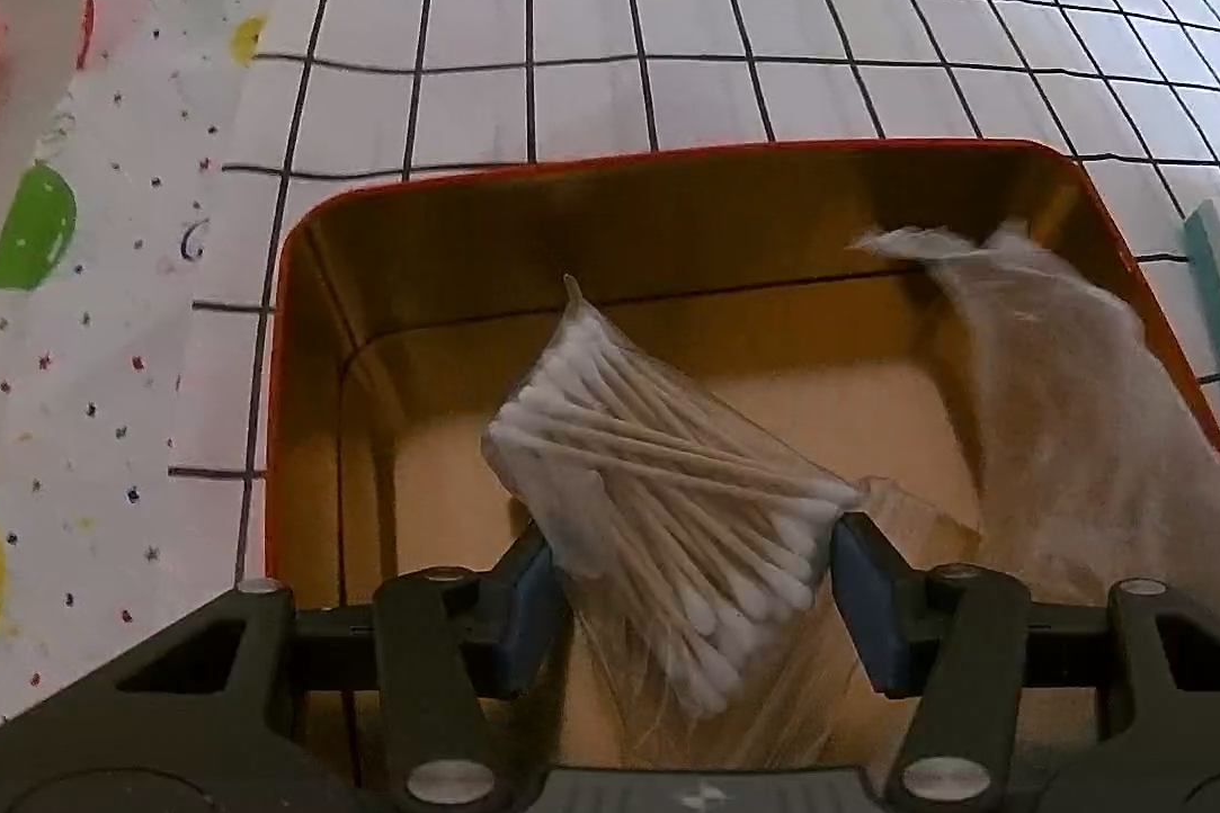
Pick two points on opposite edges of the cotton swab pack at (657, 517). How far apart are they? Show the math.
Physical span ~ 6.6 cm
Opposite edges: (504, 404), (795, 618)
Span in pixels = sqrt((795 - 504)**2 + (618 - 404)**2) = 361 px
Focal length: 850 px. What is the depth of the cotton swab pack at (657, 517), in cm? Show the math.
Depth = focal length * physical span / span in pixels = 850 * 6.6 / 361 = 15.5 cm
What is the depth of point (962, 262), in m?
0.194
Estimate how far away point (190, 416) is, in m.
0.189
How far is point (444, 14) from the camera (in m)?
0.280
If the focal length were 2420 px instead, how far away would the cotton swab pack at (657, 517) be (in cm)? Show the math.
Depth = focal length * physical span / span in pixels = 2420 * 6.6 / 361 = 44.2 cm
